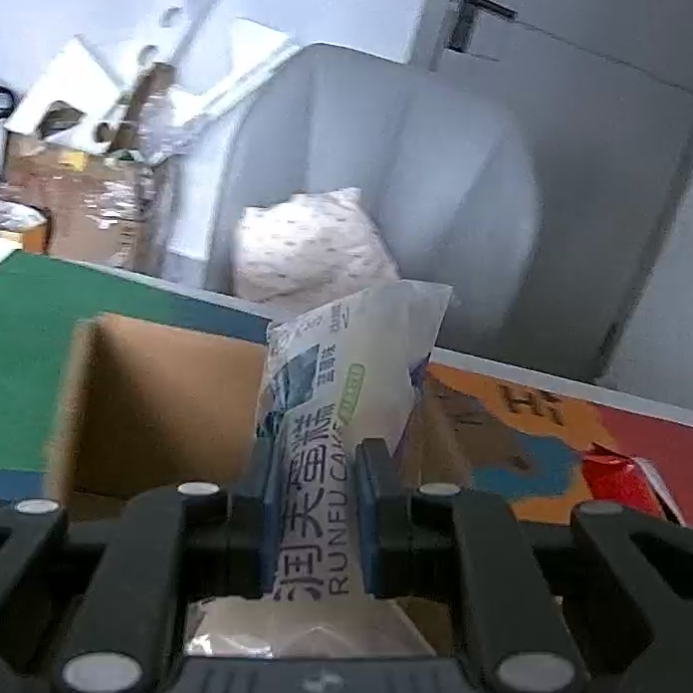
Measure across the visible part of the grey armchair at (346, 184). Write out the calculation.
Physical size: about 47.3 cm
Endpoints: (228, 156), (537, 231)
Apparent size = sqrt((537 - 228)^2 + (231 - 156)^2) = 318 px
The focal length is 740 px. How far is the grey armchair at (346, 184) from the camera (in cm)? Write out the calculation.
Distance from the camera = focal length * physical size / apparent size = 740 * 47.3 / 318 = 110.1 cm
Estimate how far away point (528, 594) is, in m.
0.074
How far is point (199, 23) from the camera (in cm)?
190.8
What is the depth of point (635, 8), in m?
1.842
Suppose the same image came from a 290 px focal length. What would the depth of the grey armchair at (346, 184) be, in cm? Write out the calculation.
Distance from the camera = focal length * physical size / apparent size = 290 * 47.3 / 318 = 43.1 cm
